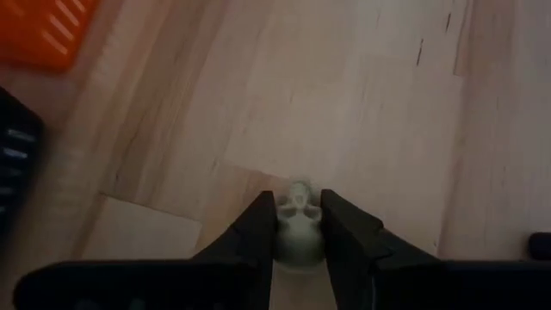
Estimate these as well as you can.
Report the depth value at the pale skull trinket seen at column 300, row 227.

about 9.0 cm

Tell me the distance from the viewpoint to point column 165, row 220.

about 10.8 cm

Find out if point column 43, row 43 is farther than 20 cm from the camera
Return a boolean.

false

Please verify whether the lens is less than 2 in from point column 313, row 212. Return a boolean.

false

